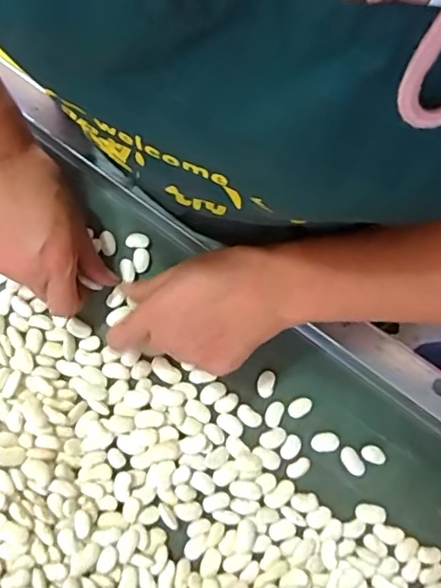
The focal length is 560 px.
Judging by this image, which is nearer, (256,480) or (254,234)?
(254,234)

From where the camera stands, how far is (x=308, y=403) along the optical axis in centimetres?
45.5

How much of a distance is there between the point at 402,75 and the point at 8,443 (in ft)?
1.233

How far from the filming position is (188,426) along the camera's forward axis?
44.3 centimetres

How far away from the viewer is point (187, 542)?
0.438 metres

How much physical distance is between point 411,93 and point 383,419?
1.056 ft

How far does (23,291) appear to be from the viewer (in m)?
0.448

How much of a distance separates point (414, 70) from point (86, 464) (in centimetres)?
36.3

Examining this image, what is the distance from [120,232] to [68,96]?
0.207 m

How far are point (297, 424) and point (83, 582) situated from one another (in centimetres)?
19.6

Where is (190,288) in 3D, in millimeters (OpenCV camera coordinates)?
(-22, -5, 388)

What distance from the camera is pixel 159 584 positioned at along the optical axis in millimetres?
428

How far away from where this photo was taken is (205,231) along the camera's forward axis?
0.445 meters

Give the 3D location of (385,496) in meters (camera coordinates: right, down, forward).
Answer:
(0.124, 0.152, 0.451)

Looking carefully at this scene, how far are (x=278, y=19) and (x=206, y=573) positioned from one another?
392 millimetres

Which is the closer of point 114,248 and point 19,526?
point 19,526

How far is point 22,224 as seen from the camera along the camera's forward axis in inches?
14.94

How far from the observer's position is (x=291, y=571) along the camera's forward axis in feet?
1.427

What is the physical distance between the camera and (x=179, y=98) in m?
0.224

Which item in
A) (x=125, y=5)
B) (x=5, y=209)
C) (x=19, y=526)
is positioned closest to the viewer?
(x=125, y=5)

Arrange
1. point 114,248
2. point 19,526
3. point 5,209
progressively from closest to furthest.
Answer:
point 5,209 < point 19,526 < point 114,248

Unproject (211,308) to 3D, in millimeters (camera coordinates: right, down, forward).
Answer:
(-7, 8, 380)

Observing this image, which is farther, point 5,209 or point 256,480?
point 256,480
